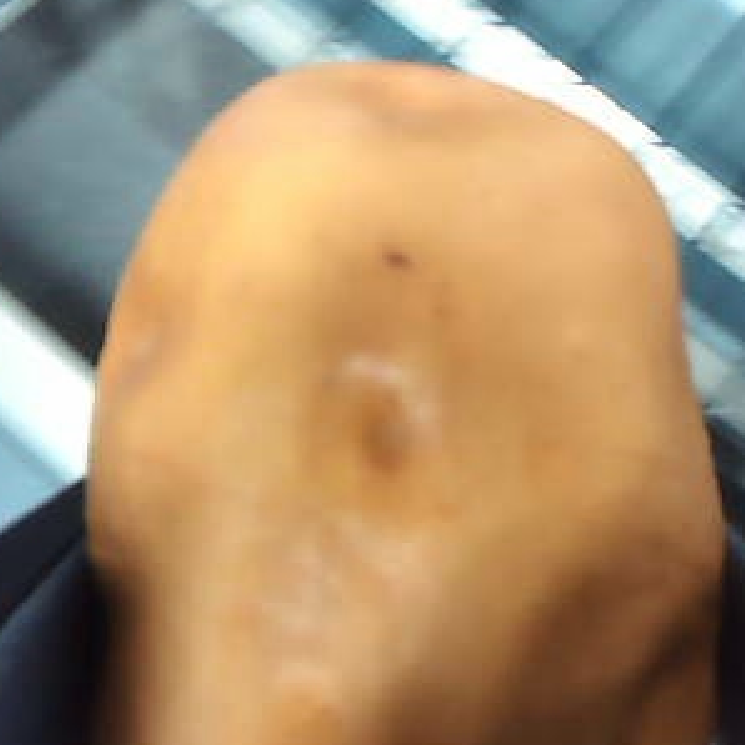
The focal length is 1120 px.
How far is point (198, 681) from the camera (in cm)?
8.2
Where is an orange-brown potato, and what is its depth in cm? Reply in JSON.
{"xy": [406, 513], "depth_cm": 8.2}
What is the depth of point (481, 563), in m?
0.082
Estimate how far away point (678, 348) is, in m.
0.102
